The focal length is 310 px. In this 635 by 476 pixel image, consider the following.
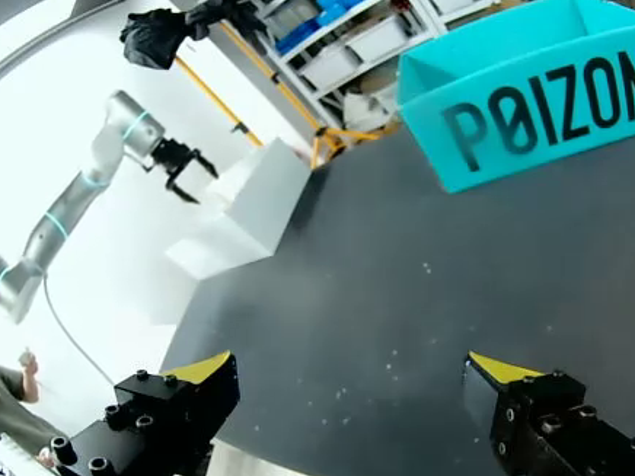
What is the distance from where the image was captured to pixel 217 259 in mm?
739

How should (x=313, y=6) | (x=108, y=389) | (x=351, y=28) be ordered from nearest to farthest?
(x=108, y=389), (x=351, y=28), (x=313, y=6)

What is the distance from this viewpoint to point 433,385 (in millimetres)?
262

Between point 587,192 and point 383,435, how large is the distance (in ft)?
1.18

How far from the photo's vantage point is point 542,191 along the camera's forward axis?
11.99 inches

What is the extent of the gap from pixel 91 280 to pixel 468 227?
170.8cm

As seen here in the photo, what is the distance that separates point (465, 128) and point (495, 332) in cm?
24.4

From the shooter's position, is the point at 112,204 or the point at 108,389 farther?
the point at 112,204

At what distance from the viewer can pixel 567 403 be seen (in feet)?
0.18

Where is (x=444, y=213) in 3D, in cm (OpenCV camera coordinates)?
(17.6, -3.6, 40.2)

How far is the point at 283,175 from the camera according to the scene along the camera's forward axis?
75.0 centimetres

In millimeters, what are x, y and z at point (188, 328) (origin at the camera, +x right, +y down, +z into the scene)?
(-349, 234, 748)

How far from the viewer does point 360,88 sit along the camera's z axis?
2.46 m

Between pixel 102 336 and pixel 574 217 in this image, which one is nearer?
pixel 574 217

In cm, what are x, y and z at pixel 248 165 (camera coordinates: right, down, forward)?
(-20.0, -20.8, 85.3)

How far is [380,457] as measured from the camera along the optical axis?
0.24 m

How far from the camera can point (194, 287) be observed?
1.75m

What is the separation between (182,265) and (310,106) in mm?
2110

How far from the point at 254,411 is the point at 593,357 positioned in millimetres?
435

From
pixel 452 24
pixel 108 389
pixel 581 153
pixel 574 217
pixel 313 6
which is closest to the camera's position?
pixel 574 217

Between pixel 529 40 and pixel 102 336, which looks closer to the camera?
pixel 529 40

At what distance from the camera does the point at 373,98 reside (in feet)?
7.99

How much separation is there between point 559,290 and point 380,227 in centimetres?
29.2
